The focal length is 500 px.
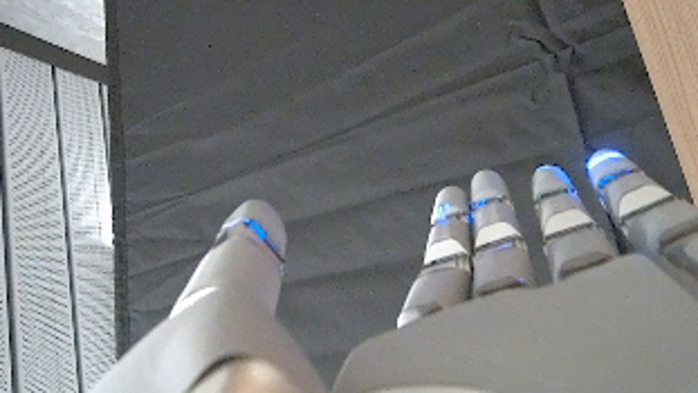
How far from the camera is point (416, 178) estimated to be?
690 mm

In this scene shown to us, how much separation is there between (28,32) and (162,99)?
1.176 m

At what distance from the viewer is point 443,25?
67.8 cm

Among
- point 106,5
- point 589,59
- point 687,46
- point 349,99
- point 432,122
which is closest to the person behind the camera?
point 687,46

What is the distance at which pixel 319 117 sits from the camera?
30.10 inches

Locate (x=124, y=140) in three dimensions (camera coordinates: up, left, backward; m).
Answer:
(0.100, 0.421, -0.952)

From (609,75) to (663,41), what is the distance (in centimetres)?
16.3

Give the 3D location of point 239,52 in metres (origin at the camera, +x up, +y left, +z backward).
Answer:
(0.230, 0.188, -0.857)

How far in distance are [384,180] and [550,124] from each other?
23.4 centimetres

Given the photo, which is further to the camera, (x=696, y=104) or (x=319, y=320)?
(x=319, y=320)

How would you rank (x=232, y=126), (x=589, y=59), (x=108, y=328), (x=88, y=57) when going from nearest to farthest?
1. (x=589, y=59)
2. (x=232, y=126)
3. (x=108, y=328)
4. (x=88, y=57)

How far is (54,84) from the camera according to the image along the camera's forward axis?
1.771m

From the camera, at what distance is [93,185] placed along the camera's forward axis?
181.9 centimetres

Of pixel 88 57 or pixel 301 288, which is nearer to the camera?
pixel 301 288

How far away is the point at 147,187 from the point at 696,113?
825 mm

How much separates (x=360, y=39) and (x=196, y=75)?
12.96 inches

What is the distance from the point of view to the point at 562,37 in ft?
1.958

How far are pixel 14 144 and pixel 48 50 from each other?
0.378 metres

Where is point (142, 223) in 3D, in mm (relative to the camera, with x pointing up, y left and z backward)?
(-41, 362, -898)

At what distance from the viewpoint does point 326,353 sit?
73.9cm

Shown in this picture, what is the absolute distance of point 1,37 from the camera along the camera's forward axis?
162.3 cm

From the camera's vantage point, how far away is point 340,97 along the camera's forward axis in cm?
75.1

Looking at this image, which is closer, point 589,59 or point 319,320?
point 589,59
